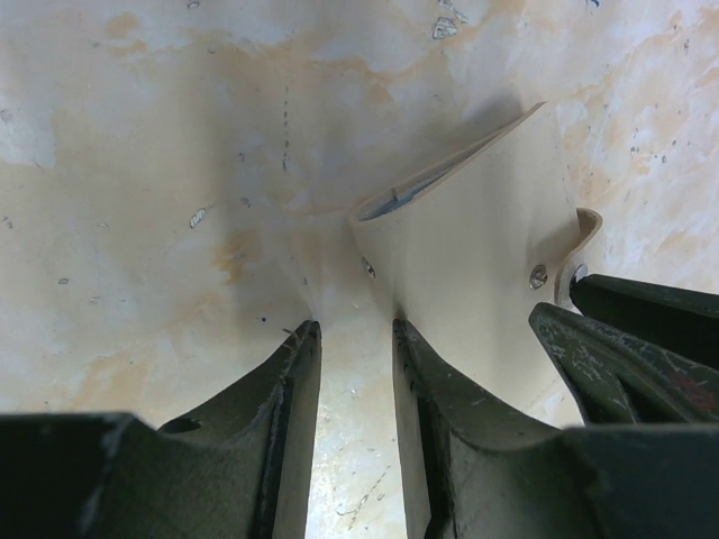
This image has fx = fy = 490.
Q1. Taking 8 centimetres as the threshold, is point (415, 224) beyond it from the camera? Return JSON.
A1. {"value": true}

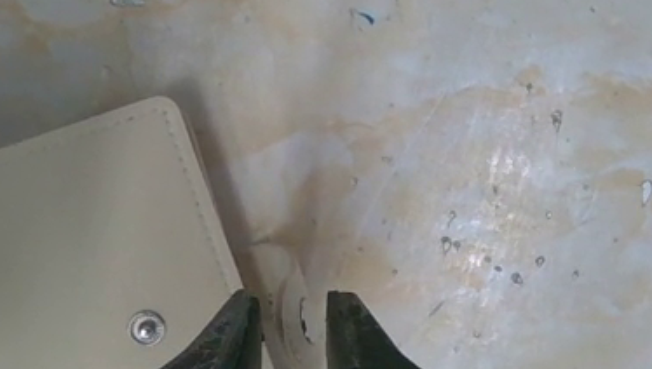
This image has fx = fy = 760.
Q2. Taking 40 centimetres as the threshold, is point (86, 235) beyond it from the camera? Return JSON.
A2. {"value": false}

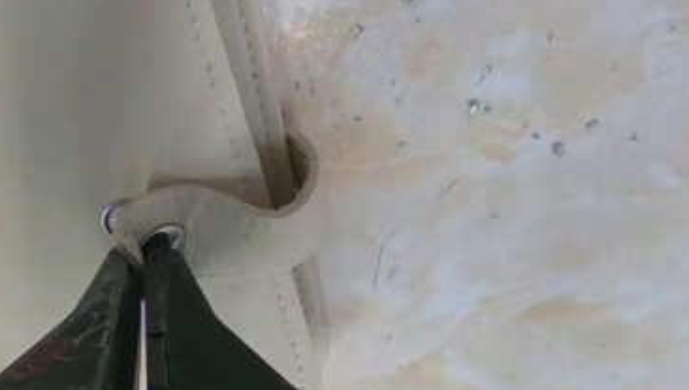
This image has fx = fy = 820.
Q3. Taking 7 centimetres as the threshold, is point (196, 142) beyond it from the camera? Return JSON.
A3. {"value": true}

